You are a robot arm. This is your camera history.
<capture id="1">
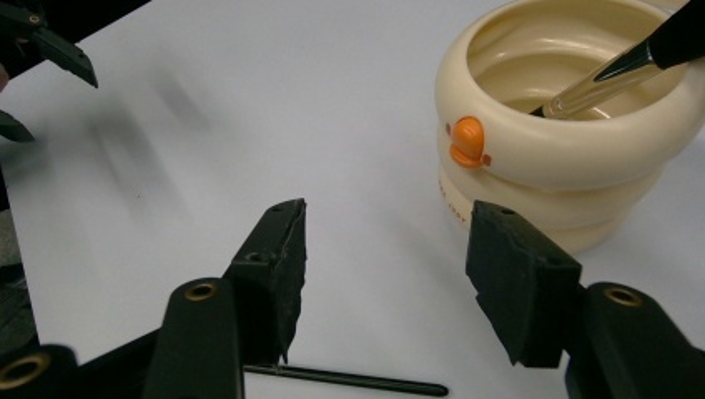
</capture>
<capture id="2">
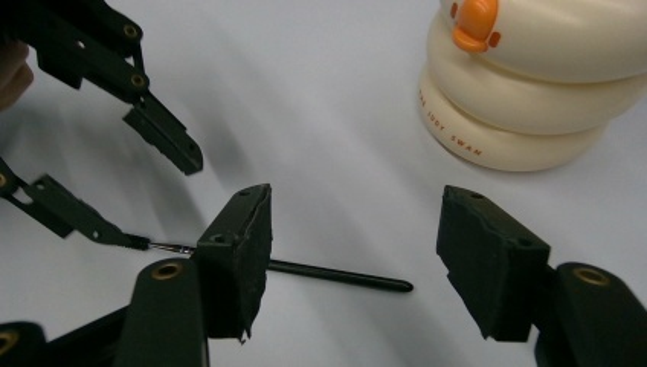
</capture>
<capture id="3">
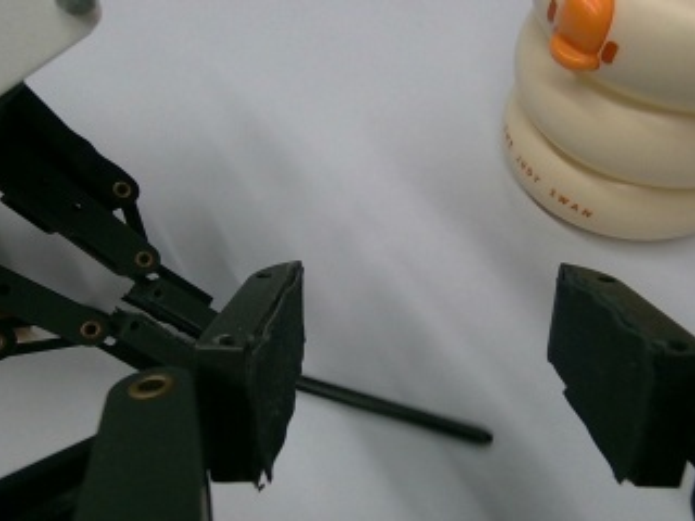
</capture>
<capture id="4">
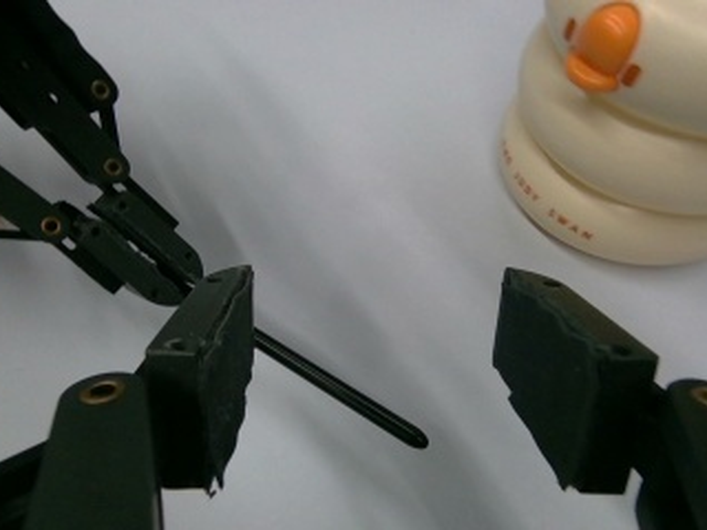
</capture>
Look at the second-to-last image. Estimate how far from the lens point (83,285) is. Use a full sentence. Seen from the camera, point (83,285) lies at a depth of 21.3cm.
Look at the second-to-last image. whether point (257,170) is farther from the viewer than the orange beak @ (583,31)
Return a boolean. true
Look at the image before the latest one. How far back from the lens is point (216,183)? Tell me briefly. Point (216,183) has a depth from the camera of 23.1cm.
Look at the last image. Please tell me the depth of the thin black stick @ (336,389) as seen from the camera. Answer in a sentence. The distance from the camera to the thin black stick @ (336,389) comes out to 16.9cm.
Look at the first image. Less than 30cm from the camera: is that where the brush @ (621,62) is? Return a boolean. true
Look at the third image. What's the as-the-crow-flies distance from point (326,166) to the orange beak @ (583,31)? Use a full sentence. The Euclidean distance from point (326,166) to the orange beak @ (583,31) measures 12.8cm.
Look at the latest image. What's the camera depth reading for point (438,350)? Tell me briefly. Along the camera's viewing axis, point (438,350) is 18.0cm out.
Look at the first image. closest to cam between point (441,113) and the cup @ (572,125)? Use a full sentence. Checking point (441,113) against the cup @ (572,125), the one with less depth is the cup @ (572,125).
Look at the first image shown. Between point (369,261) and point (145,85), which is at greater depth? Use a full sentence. Of the two, point (369,261) and point (145,85), the farther is point (145,85).
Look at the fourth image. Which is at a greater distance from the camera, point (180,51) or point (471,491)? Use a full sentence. In terms of distance to the camera, between point (180,51) and point (471,491) the larger belongs to point (180,51).
